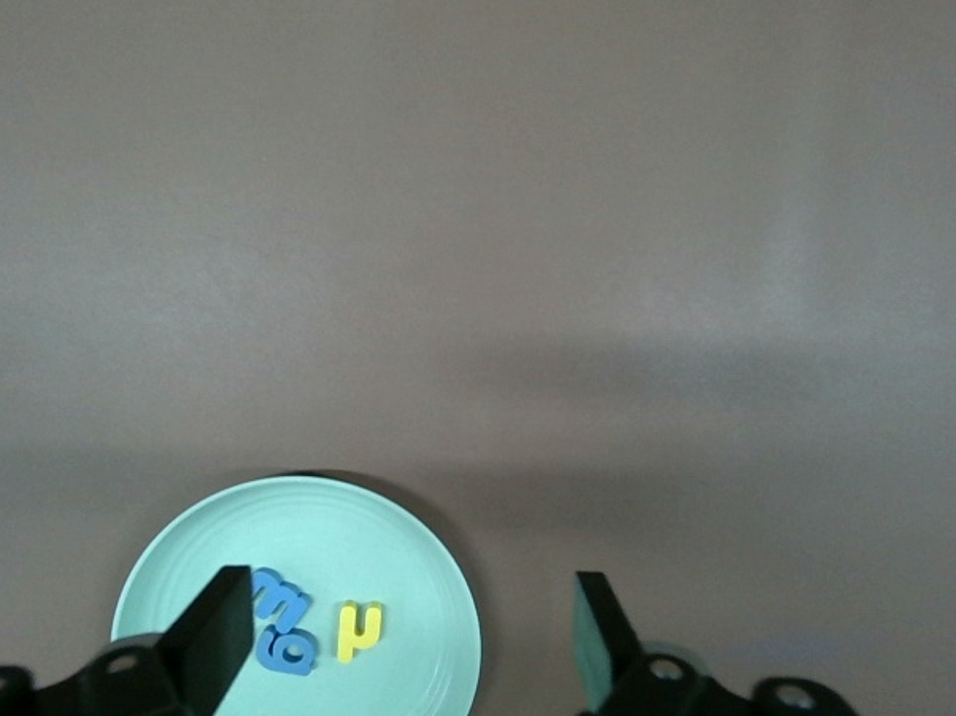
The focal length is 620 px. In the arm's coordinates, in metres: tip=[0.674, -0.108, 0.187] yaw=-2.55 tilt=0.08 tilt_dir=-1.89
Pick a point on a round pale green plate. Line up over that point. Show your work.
Round pale green plate: at (337, 538)
Spot straight below the gripper: (414, 470)
Offset right in the image ≈ -0.045 m
Offset up in the image ≈ -0.038 m
Image right, in the arm's axes = (cos(yaw), sin(yaw)) = (cos(-2.55), sin(-2.55)) = (-0.830, -0.558)
Image up, in the arm's axes = (-sin(yaw), cos(yaw)) = (0.558, -0.830)
Move = offset right * image right + offset up * image up = -0.045 * (-0.830, -0.558) + (-0.038) * (0.558, -0.830) = (0.016, 0.057) m
Target = tip + move = (0.674, -0.108) + (0.016, 0.057) = (0.690, -0.051) m
Length of the move = sqrt(0.016^2 + 0.057^2) = 0.059 m
Lined up before the move (within 0.02 m)? 0.059 >= 0.02, so no
